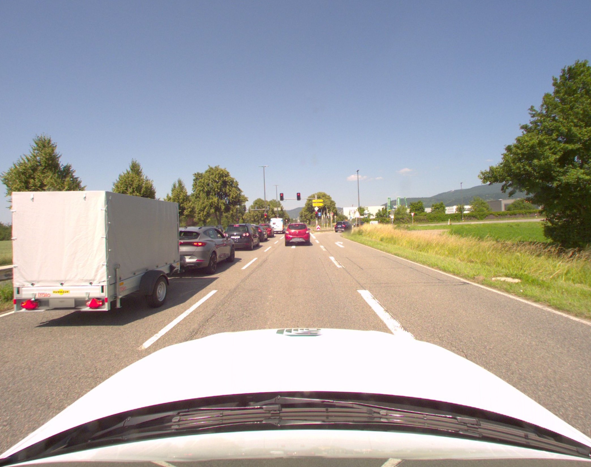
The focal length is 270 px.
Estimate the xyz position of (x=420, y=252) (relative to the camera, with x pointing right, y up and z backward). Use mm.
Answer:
(6291, -912, -13974)

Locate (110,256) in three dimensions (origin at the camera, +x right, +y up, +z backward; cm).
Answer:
(-280, -34, -415)

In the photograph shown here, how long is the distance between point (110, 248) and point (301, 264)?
693 centimetres

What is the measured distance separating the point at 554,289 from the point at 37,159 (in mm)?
32430

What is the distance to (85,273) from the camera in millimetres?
4084

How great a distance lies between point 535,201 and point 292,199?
1543 inches

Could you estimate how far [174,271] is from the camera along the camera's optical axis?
6.39 m

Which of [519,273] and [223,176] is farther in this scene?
[223,176]

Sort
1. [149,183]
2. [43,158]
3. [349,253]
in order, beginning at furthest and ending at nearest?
[149,183], [43,158], [349,253]

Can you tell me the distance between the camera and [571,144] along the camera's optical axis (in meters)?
11.7

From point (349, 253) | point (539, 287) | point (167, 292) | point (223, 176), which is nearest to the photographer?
point (167, 292)

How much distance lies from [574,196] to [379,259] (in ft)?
37.3

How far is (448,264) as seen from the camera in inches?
349

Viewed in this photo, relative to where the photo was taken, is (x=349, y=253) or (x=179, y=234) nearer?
(x=179, y=234)

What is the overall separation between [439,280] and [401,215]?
75846mm

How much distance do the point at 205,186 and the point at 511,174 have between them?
2443 inches

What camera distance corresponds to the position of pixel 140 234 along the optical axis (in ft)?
16.1

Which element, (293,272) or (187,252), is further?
(293,272)

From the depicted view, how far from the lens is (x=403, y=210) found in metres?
79.0

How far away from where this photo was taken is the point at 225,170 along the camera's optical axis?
229 feet

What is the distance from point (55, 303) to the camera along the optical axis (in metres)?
4.35

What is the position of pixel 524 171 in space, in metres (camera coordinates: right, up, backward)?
(10.69, 2.90, -12.82)

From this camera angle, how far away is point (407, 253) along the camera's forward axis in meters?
12.4
